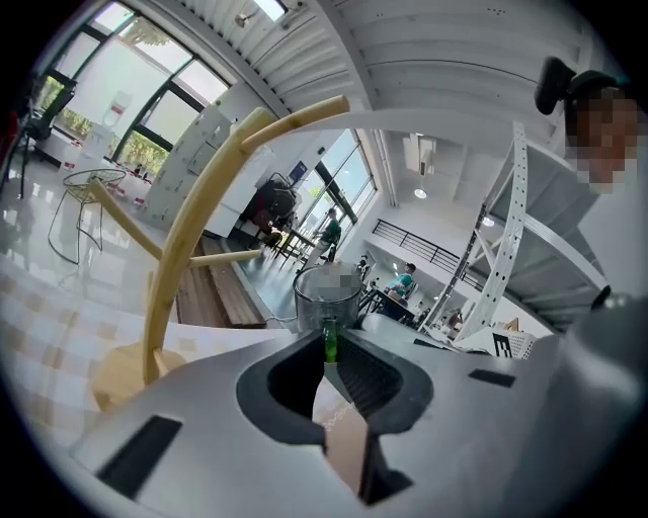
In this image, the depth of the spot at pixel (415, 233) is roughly 20.3ft.
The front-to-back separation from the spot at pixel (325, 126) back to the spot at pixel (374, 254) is 15.8ft.
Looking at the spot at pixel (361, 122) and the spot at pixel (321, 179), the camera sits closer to the spot at pixel (361, 122).
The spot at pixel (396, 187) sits 20.5ft from the camera.
